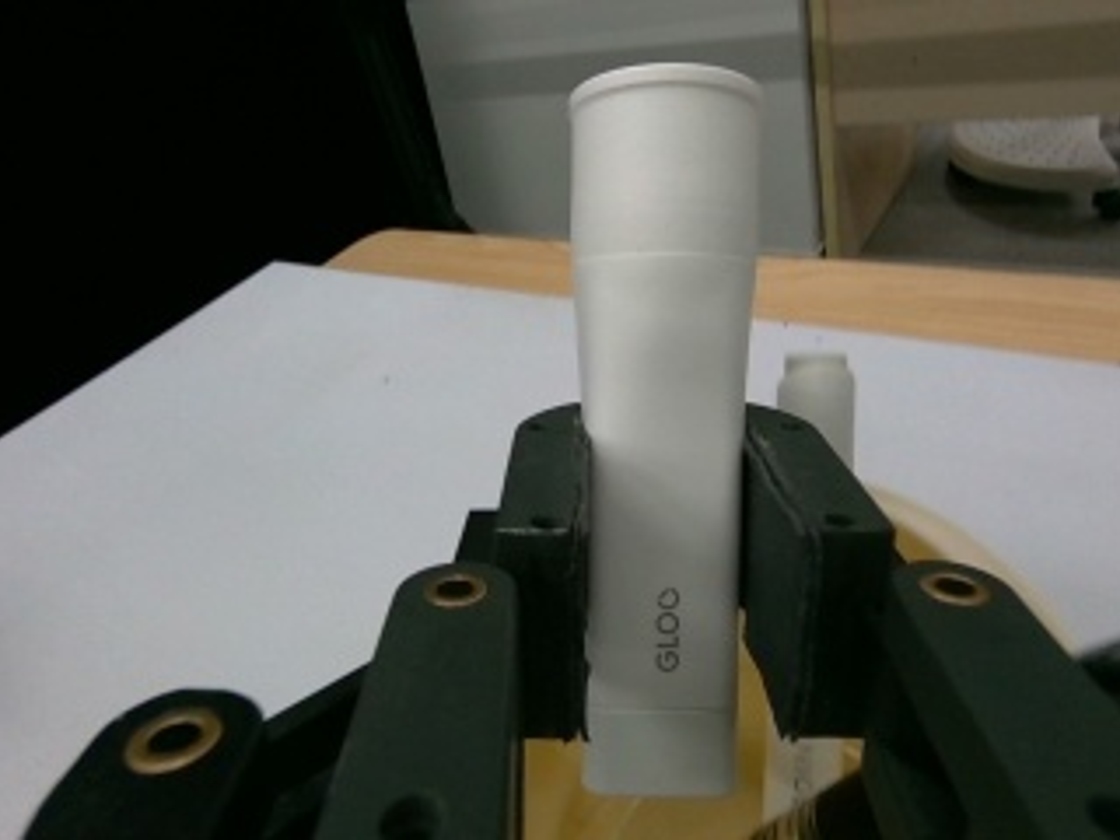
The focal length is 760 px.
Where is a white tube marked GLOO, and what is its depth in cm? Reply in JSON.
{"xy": [663, 404], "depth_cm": 8.8}
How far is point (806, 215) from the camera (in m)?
1.44
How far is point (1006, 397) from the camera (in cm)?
28.2
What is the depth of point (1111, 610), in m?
0.21
